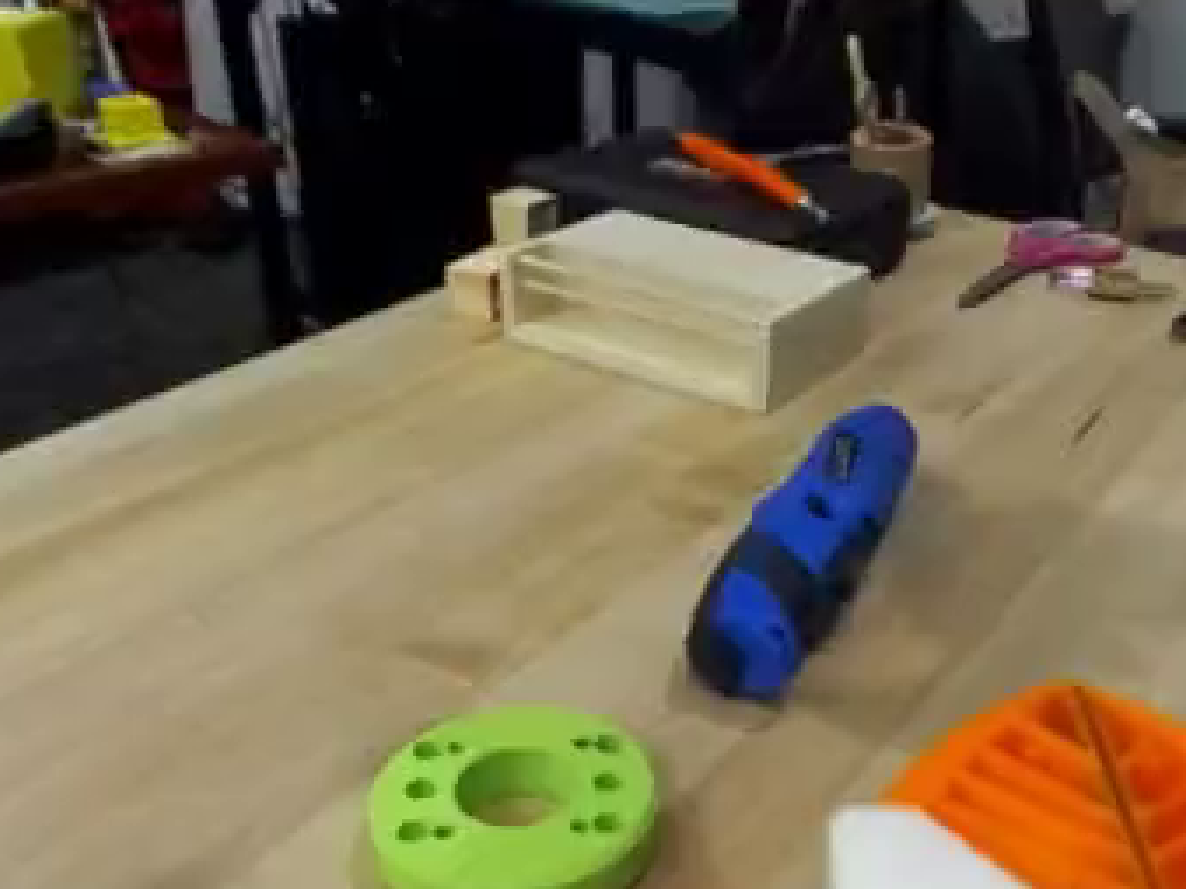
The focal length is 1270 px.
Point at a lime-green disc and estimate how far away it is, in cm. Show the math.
Position in the image: (512, 803)
Endpoints: (369, 819), (652, 819)
Size in the image = 652 - 369 = 283 px
Real size ≈ 8.4 cm
Depth = focal length * real size / size in the image = 1270 * 8.4 / 283 = 37.7 cm
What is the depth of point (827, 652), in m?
0.498
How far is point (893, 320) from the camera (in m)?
0.810
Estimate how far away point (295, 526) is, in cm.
56.0
